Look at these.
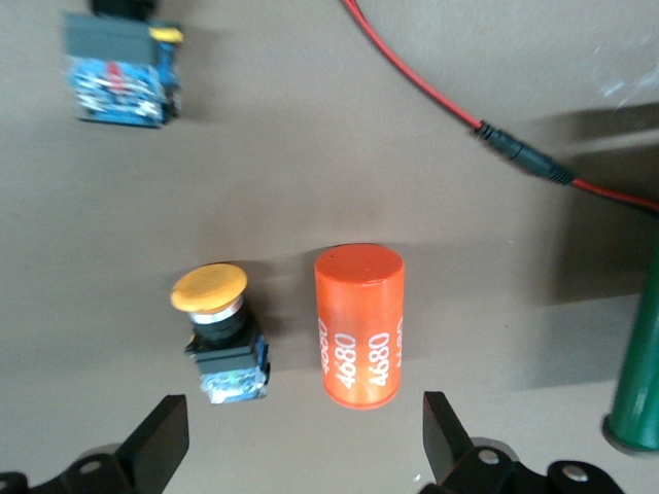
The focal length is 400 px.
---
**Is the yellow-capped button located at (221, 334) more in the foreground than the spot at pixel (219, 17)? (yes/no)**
no

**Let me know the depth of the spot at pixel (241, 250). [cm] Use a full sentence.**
The picture puts the spot at pixel (241, 250) at a depth of 22.4 centimeters.

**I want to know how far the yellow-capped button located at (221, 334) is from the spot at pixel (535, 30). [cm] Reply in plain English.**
Straight-line distance, the yellow-capped button located at (221, 334) to the spot at pixel (535, 30): 21.4 centimeters.

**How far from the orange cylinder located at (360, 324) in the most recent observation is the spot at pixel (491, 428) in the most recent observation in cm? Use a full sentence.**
The spot at pixel (491, 428) in the most recent observation and the orange cylinder located at (360, 324) in the most recent observation are 17.4 centimeters apart.

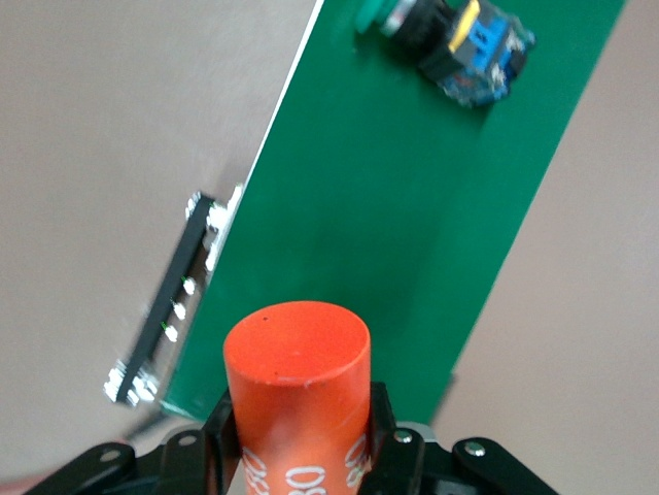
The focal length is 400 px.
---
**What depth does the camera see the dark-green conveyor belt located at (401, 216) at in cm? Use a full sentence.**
In this image, the depth of the dark-green conveyor belt located at (401, 216) is roughly 21.4 centimeters.

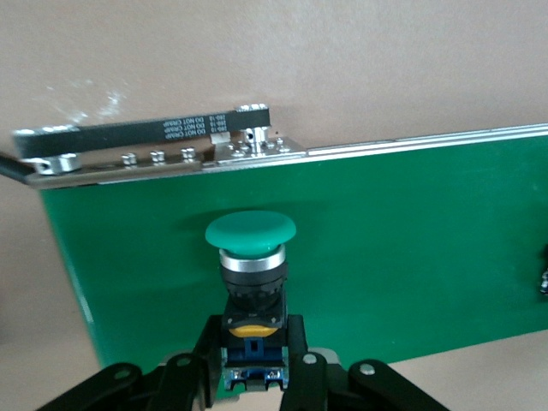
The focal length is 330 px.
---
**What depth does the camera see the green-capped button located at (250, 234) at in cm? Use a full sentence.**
The estimated depth of the green-capped button located at (250, 234) from the camera is 13.9 centimeters.

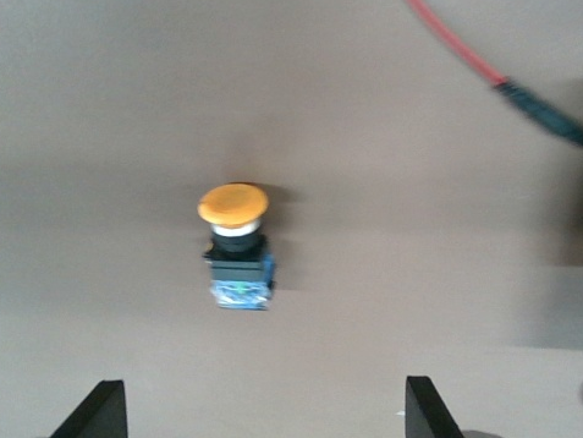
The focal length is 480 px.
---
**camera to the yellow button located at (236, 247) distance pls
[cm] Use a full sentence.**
In this image, the depth of the yellow button located at (236, 247) is roughly 28.1 centimeters.

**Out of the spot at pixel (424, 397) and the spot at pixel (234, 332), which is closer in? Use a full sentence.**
In the comparison between the spot at pixel (424, 397) and the spot at pixel (234, 332), the closer to the camera is the spot at pixel (424, 397).

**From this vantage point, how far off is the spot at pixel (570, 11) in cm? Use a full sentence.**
In this image, the depth of the spot at pixel (570, 11) is roughly 21.8 centimeters.

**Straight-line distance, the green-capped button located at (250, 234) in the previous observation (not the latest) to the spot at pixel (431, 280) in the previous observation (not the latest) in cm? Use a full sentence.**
Going straight from the green-capped button located at (250, 234) in the previous observation (not the latest) to the spot at pixel (431, 280) in the previous observation (not the latest) covers 13.6 centimeters.

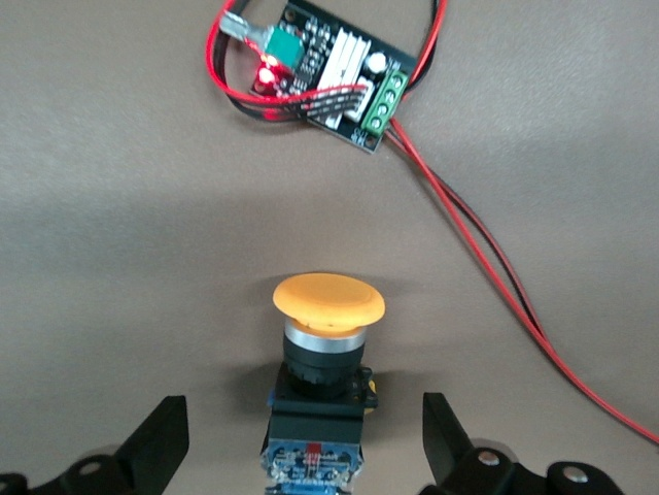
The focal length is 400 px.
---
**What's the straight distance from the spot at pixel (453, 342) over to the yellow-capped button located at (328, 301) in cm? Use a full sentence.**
Measured in 3D, the distance from the spot at pixel (453, 342) to the yellow-capped button located at (328, 301) is 6.4 centimeters.

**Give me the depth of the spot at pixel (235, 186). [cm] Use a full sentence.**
The range from the camera to the spot at pixel (235, 186) is 14.9 centimeters.

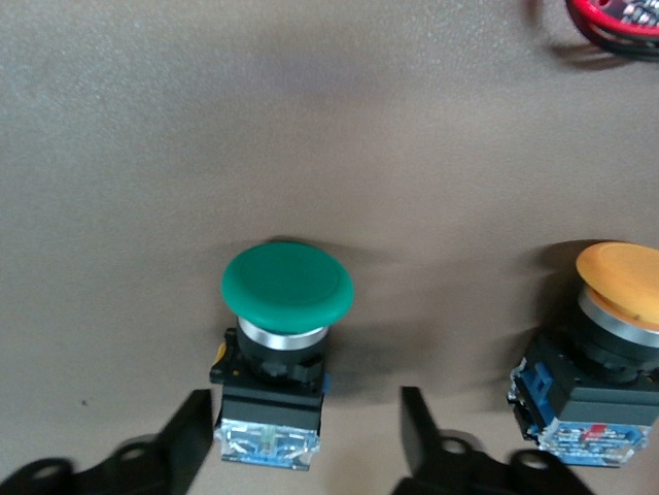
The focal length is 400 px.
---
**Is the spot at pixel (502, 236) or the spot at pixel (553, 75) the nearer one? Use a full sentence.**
Measured from the camera, the closer of the spot at pixel (502, 236) and the spot at pixel (553, 75) is the spot at pixel (553, 75).

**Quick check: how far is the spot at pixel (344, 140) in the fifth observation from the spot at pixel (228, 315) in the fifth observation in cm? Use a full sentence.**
The actual distance between the spot at pixel (344, 140) in the fifth observation and the spot at pixel (228, 315) in the fifth observation is close to 8.2 centimeters.

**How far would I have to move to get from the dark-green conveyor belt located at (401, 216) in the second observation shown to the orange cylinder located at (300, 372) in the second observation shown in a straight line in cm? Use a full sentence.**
The distance separating the dark-green conveyor belt located at (401, 216) in the second observation shown and the orange cylinder located at (300, 372) in the second observation shown is roughly 12.5 centimeters.

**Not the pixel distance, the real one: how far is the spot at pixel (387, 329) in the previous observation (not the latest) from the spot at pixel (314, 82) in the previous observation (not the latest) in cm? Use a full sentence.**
Taking depth into account, the spot at pixel (387, 329) in the previous observation (not the latest) and the spot at pixel (314, 82) in the previous observation (not the latest) are 9.8 centimeters apart.

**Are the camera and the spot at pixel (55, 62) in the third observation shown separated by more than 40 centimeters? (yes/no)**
no

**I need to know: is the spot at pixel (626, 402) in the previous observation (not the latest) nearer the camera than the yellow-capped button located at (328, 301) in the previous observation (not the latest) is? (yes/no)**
no

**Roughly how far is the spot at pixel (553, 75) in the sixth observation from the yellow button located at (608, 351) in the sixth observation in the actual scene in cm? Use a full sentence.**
The spot at pixel (553, 75) in the sixth observation and the yellow button located at (608, 351) in the sixth observation sit about 8.5 centimeters from each other.

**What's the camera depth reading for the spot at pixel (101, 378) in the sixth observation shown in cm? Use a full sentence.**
The z-distance from the camera to the spot at pixel (101, 378) in the sixth observation shown is 16.1 centimeters.

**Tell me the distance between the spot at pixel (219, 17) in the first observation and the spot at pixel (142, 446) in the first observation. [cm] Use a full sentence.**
In the real scene, the spot at pixel (219, 17) in the first observation and the spot at pixel (142, 446) in the first observation are separated by 17.1 centimeters, point to point.

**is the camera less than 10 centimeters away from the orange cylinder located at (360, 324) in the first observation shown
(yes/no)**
no

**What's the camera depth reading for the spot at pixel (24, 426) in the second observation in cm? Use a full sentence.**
The z-distance from the camera to the spot at pixel (24, 426) in the second observation is 27.5 centimeters.

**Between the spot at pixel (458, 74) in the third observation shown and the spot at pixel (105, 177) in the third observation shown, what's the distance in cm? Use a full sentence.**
Measured point to point, the spot at pixel (458, 74) in the third observation shown and the spot at pixel (105, 177) in the third observation shown are 24.7 centimeters apart.

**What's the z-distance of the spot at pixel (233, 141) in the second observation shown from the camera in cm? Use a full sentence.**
Relative to the camera, the spot at pixel (233, 141) in the second observation shown sits at a depth of 26.5 centimeters.

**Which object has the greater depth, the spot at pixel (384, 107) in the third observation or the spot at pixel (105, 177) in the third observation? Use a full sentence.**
Of the spot at pixel (384, 107) in the third observation and the spot at pixel (105, 177) in the third observation, the more remote from the camera is the spot at pixel (384, 107) in the third observation.

